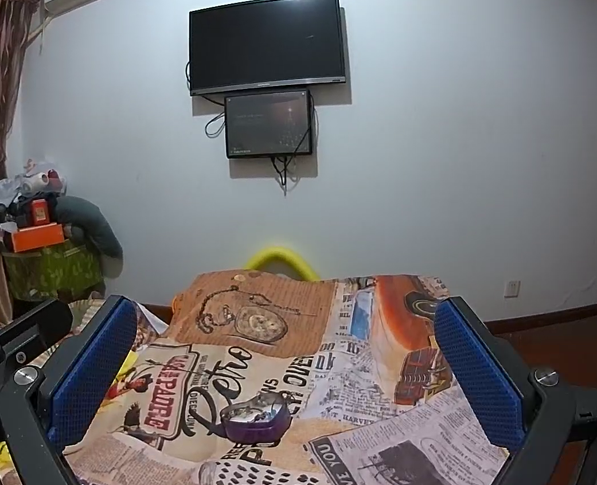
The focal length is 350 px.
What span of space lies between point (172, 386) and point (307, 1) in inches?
61.35

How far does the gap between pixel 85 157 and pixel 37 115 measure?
1.797 ft

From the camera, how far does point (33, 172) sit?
1.584m

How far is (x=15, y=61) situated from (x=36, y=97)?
1.014 ft

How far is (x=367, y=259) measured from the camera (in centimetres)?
167.5

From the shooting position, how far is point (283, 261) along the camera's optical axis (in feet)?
5.570

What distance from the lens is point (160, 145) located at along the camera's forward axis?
5.432 ft

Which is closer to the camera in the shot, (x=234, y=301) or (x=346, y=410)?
(x=346, y=410)

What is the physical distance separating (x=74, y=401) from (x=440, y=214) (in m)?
1.675

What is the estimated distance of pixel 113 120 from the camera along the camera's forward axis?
1.655 m

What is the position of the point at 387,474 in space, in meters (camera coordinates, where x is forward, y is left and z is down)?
(0.377, -0.116, 0.303)

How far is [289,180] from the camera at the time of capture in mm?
1623

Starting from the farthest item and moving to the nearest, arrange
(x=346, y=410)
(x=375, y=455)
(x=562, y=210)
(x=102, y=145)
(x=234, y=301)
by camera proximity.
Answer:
(x=102, y=145) > (x=562, y=210) > (x=234, y=301) > (x=346, y=410) > (x=375, y=455)

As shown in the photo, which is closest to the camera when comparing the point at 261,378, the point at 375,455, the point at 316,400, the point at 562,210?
the point at 375,455

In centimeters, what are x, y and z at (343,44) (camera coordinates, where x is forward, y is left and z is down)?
(142.7, -21.4, -89.4)

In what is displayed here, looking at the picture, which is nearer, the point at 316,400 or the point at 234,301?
the point at 316,400

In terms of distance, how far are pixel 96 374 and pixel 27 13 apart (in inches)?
106.27

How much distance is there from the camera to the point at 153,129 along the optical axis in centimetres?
164.1

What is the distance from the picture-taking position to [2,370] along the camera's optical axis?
0.089m

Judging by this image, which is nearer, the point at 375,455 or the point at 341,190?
the point at 375,455

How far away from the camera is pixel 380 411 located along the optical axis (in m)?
0.506

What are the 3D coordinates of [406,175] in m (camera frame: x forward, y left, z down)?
(1.551, -0.498, -0.297)

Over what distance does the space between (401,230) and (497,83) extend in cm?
86.8
